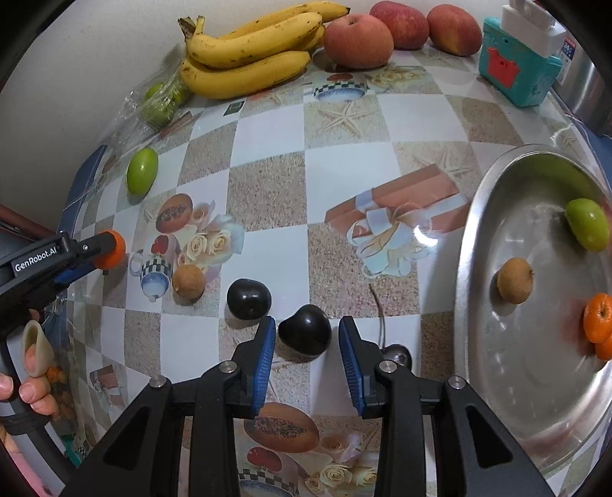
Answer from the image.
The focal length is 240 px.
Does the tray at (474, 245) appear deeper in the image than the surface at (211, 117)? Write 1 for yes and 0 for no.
0
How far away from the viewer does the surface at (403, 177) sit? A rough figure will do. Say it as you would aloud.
six inches
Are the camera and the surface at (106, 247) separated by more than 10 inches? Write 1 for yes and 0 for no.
0
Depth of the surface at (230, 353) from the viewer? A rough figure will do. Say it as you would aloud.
six inches
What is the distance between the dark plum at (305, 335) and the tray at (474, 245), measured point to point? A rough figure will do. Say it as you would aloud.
four inches
